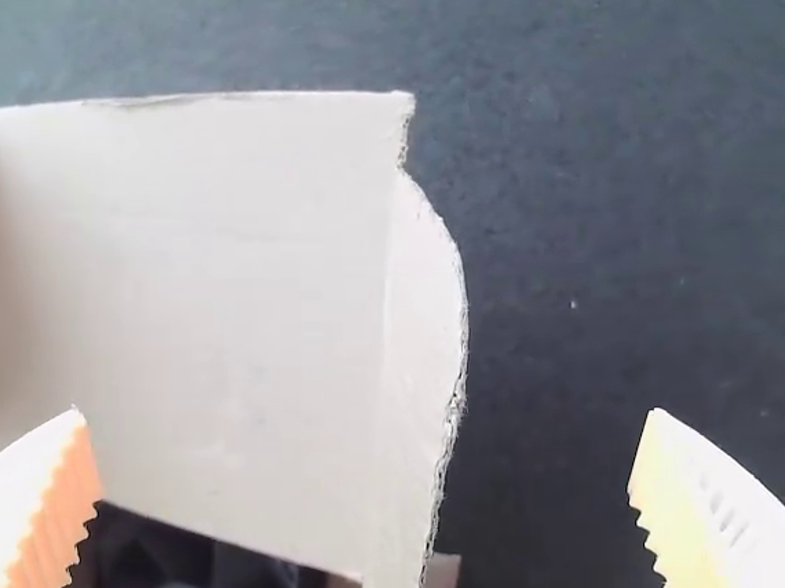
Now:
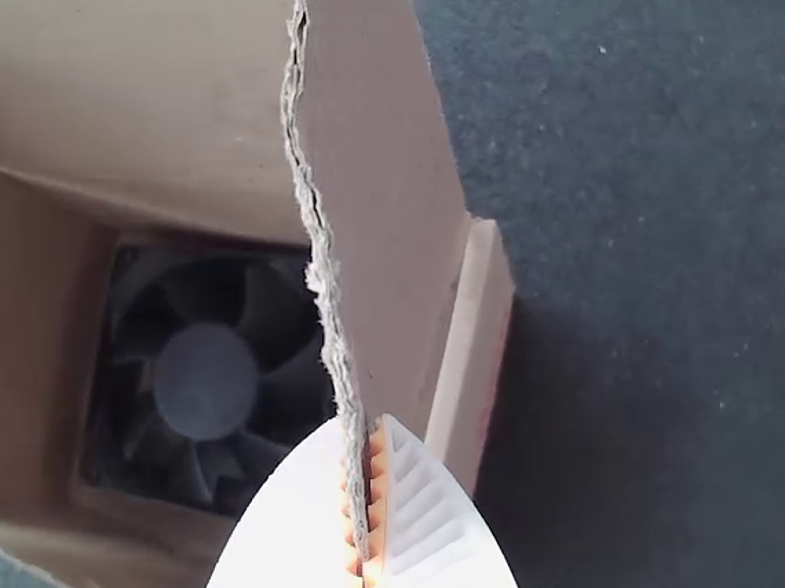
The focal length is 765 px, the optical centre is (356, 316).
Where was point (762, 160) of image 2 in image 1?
[726, 419]
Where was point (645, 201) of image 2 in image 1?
[598, 472]
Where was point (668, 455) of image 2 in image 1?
out of view
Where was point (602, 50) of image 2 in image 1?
[571, 303]
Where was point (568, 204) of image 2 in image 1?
[521, 476]
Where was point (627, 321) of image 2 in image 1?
[568, 587]
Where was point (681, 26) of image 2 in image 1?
[659, 267]
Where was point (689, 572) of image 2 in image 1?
out of view
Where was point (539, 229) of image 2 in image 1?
[491, 500]
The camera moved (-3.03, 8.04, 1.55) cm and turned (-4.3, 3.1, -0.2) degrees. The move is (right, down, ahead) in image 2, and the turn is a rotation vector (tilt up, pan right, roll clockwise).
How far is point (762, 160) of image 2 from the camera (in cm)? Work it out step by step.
Match in image 1: (726, 419)
Lens distortion: too large to triangulate
Estimated depth ≈ 24.7 cm
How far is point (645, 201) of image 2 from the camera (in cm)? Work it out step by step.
Match in image 1: (598, 472)
Lens distortion: too large to triangulate
Estimated depth ≈ 25.8 cm
